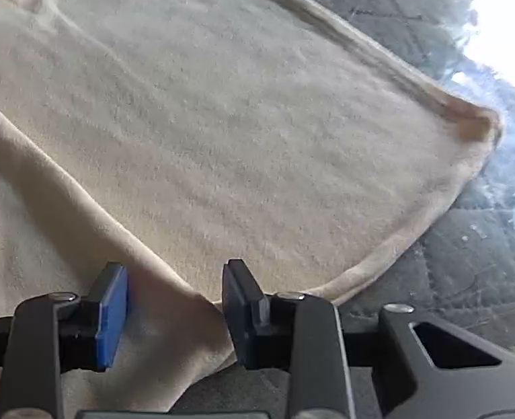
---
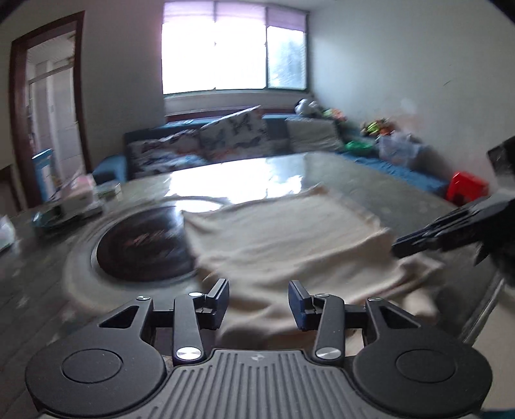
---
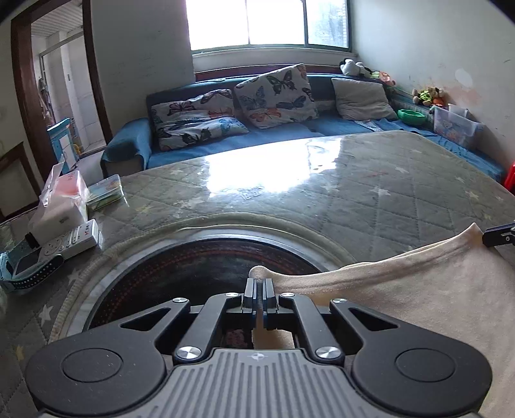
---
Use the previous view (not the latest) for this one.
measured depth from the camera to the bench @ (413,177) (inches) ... 60
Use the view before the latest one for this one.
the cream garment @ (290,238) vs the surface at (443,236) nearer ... surface at (443,236)
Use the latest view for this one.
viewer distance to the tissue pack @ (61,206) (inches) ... 9
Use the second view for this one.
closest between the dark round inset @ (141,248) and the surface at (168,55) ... dark round inset @ (141,248)
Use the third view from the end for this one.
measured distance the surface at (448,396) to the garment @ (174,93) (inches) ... 8
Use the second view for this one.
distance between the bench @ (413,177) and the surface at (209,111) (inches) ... 80
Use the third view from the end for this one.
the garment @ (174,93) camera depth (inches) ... 9
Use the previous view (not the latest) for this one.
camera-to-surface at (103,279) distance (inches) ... 10
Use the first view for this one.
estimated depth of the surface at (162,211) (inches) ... 8
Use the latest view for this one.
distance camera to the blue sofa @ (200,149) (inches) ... 51
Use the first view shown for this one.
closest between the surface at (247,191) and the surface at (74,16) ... surface at (247,191)
